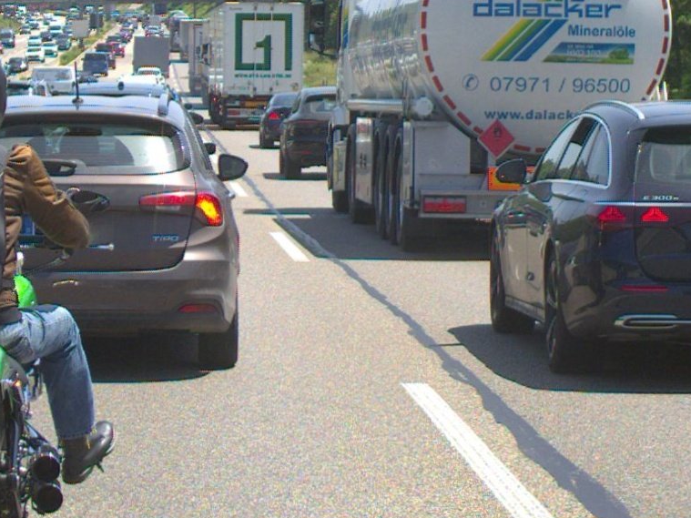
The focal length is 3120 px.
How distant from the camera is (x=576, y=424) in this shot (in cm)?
1442

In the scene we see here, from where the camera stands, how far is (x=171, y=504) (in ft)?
37.8

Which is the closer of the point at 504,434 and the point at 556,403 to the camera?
the point at 504,434

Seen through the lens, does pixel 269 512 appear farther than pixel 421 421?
No

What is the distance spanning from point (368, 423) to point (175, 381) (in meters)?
2.04

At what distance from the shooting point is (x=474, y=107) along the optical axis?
29280 mm

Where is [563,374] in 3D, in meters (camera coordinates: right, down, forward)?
(1.18, 0.62, 17.02)

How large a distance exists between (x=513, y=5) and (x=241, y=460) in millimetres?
16385

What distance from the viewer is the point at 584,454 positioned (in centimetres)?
1322

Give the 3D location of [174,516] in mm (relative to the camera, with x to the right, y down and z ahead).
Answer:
(-610, 912, 11134)

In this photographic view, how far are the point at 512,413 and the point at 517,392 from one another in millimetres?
1333

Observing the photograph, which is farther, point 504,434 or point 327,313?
point 327,313

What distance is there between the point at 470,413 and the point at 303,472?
2417 mm

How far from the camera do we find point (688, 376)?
56.0ft

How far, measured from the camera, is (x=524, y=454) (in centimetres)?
1328

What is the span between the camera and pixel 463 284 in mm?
24914

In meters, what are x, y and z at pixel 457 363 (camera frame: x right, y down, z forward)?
(0.62, 0.58, 17.54)

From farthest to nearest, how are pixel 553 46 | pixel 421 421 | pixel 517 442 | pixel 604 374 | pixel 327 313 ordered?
pixel 553 46
pixel 327 313
pixel 604 374
pixel 421 421
pixel 517 442

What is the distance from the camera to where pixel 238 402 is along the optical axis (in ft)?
50.1

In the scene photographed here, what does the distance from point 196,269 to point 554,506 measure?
4.84 metres

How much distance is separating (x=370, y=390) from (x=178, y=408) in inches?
58.4

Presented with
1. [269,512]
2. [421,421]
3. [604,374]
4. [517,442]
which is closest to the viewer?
[269,512]

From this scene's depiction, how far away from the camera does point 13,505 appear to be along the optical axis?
8.94 metres
